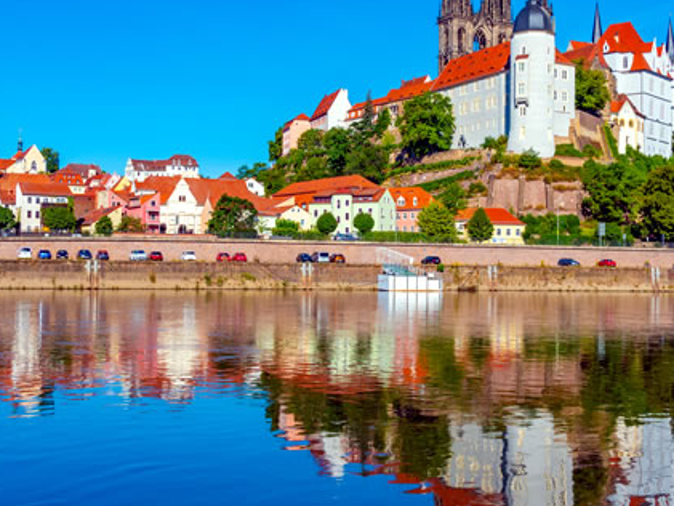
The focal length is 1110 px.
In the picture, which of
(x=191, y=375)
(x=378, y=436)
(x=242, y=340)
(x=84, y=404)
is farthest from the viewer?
(x=242, y=340)

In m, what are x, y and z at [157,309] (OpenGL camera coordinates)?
(-9.51, -3.03, -59.62)

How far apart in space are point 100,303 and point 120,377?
126 ft

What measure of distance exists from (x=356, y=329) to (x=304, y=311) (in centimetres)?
1395

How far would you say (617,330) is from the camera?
48.8 metres

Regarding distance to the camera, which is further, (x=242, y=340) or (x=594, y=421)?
(x=242, y=340)

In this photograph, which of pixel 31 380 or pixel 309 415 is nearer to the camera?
pixel 309 415

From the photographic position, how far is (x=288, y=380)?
1134 inches

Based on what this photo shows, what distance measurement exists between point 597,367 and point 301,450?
15891mm

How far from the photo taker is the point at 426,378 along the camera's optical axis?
2919 centimetres

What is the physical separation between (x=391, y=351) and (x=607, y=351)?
25.1 ft

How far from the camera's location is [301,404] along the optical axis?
80.4 feet

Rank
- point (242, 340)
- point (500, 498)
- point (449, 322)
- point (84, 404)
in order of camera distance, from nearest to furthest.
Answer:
1. point (500, 498)
2. point (84, 404)
3. point (242, 340)
4. point (449, 322)

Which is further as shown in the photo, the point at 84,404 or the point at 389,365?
the point at 389,365

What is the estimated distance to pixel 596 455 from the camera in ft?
60.4

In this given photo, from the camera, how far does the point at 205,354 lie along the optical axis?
35.5m

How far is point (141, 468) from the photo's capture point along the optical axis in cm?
1756

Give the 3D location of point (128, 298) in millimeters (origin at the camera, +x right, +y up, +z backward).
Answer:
(-13604, -3000, -73597)

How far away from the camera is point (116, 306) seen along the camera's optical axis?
63.0 m

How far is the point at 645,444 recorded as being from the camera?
19.5m

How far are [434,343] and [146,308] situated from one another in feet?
81.6

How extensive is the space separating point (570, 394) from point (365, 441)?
8.09 metres

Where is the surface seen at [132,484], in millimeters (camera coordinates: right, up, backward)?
(-2989, -3385, -16412)
